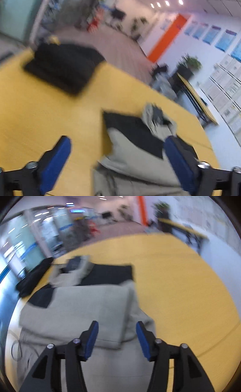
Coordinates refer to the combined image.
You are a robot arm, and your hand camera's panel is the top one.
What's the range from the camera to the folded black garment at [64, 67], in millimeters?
Seen from the camera, the folded black garment at [64, 67] lies at a depth of 465 millimeters.
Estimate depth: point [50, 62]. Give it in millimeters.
The camera sees point [50, 62] at a depth of 436 millimeters.
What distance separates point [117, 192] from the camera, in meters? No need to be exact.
Point [117, 192] sits 0.28 meters from the camera.
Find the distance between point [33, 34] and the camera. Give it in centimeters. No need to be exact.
Looking through the camera, point [33, 34] is about 160 centimeters away.
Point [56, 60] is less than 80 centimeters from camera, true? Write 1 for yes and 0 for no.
1
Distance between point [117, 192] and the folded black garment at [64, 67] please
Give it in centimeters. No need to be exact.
distance from point [117, 192] to the folded black garment at [64, 67] is roughly 45 centimeters
